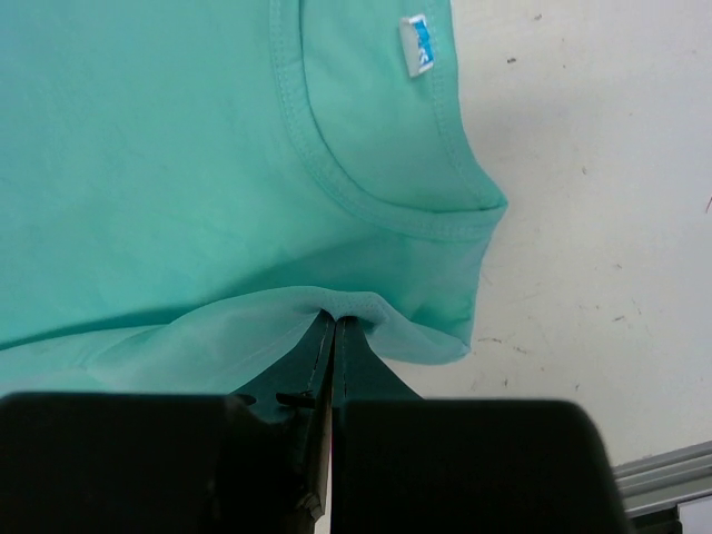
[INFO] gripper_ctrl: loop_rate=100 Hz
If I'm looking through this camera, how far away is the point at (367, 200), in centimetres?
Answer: 22.9 centimetres
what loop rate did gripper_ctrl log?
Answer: 100 Hz
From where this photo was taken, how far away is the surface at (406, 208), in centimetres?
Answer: 23.2 centimetres
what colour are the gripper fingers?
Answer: Black or very dark
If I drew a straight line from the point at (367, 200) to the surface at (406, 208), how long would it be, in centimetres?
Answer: 2.1 centimetres
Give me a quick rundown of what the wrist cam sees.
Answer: A turquoise garment is spread on a pale, scuffed surface with dark specks on it. The dark gripper comes in from the bottom, with its fingertips together at a folded edge of the fabric. A grey metallic strip shows in the bottom right corner.
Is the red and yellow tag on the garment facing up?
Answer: The tag in view is white and blue, not red and yellow.
